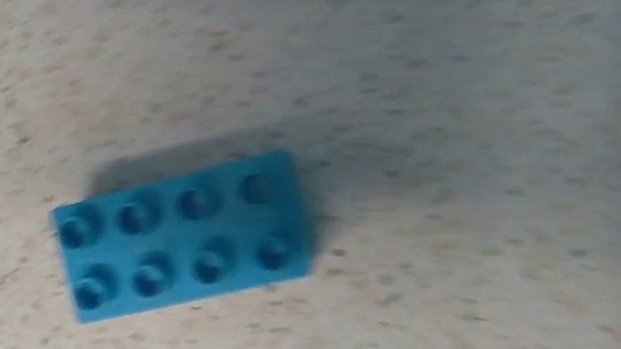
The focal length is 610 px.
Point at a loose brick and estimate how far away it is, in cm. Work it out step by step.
Location: (184, 236)
Edges: (171, 178), (200, 297)
Apparent span = √((200 - 171)² + (297 - 178)²) = 122 px
Actual span ≈ 3.1 cm
Distance from the camera = focal length × actual span / apparent span = 610 × 3.1 / 122 = 15.5 cm
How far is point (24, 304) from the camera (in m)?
0.185
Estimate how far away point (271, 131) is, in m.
0.168
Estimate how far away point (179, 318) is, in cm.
17.6
